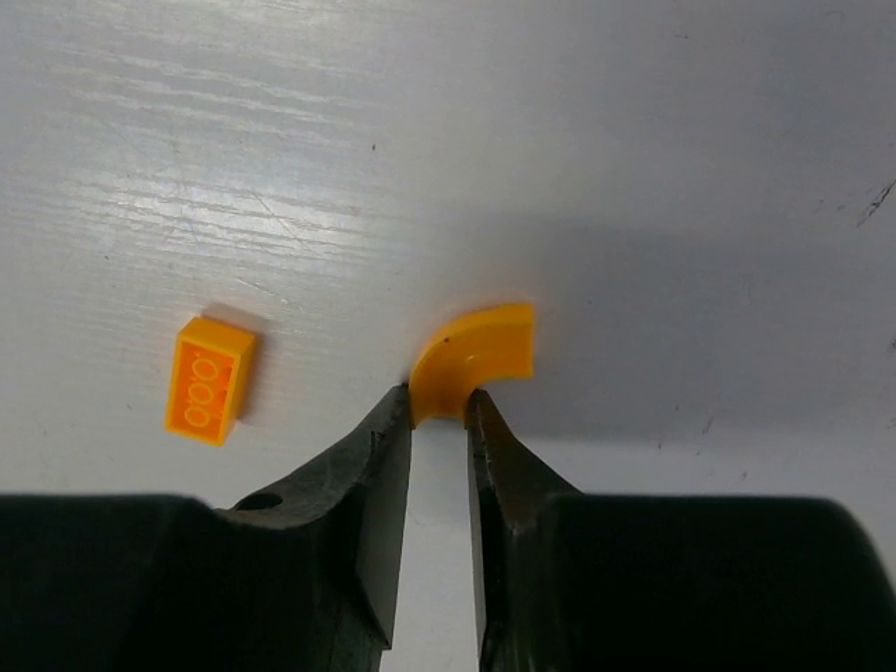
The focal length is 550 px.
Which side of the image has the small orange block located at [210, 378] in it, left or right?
left
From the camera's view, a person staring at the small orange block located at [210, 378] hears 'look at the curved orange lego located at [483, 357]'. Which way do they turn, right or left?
right
